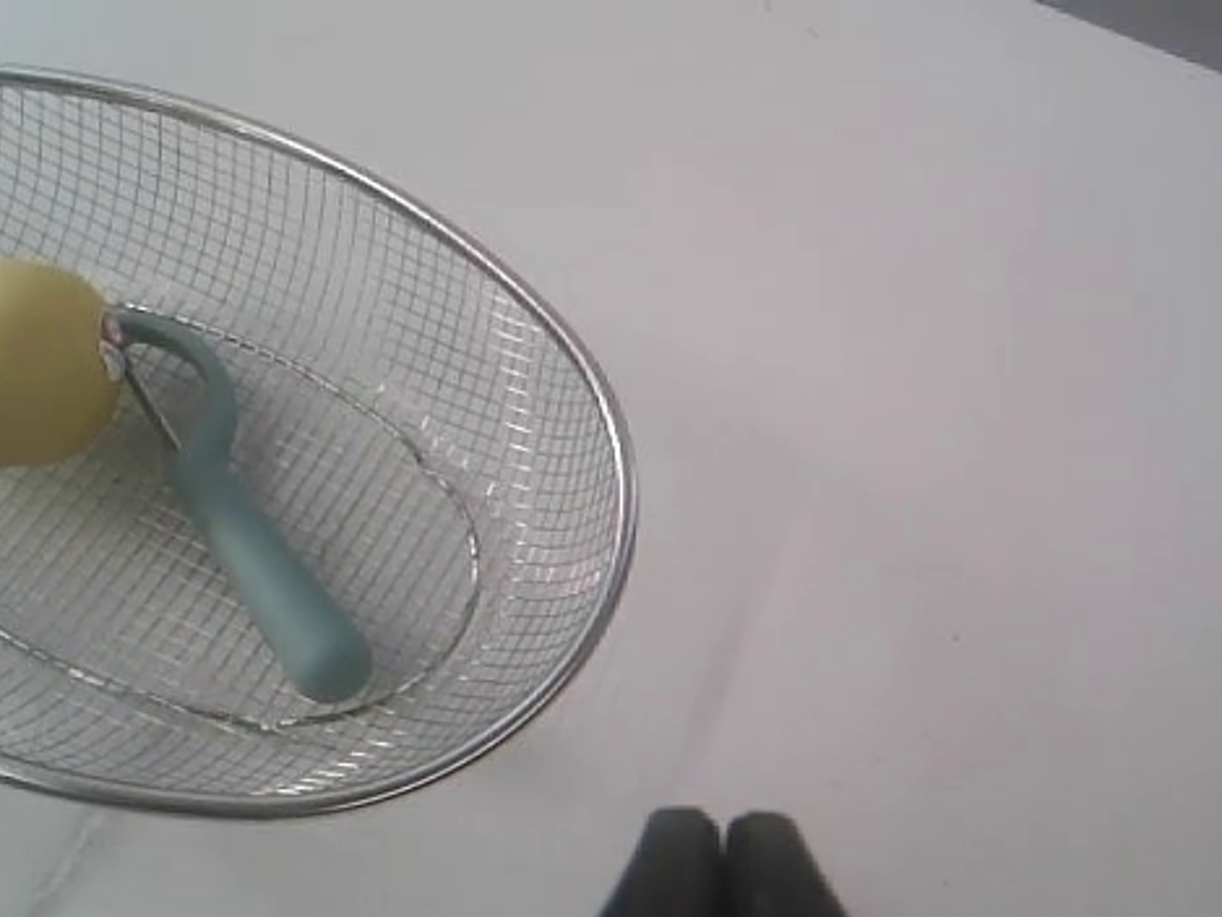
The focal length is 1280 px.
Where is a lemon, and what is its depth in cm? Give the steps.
Pixel: (11, 379)
Endpoints: (13, 261), (13, 465)
Size in the image = 465 - 261 = 204 px
Physical size ≈ 5.9 cm
Distance = focal length · physical size / size in the image = 1280 · 5.9 / 204 = 37.0 cm
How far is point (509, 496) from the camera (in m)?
0.438
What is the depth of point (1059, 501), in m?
0.484
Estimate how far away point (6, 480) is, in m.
0.424
